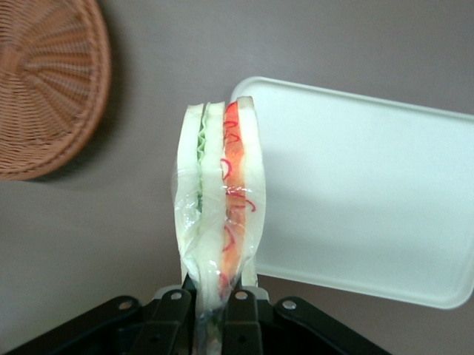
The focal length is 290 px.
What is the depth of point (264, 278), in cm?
42.2
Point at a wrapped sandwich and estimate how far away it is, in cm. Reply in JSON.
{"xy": [220, 210], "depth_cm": 13.9}
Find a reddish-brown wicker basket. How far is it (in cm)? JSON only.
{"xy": [44, 88], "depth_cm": 37.0}
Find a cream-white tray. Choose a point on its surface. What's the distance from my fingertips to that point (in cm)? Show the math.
Where the fingertips would meet: at (217, 273), depth ~ 16.3 cm
Cream-white tray: at (362, 200), depth ~ 38.9 cm
Ahead = object depth - fingertip depth = 38.9 - 16.3 = 22.6 cm
Right of the fingertips ~ 18.0 cm
Down from the fingertips ~ -2.7 cm
Straight-line distance = sqrt(ahead**2 + right**2 + down**2) = sqrt(22.6**2 + 18.0**2 + (-2.7)**2) = 29.0 cm
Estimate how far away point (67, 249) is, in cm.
43.3
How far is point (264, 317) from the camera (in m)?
0.109
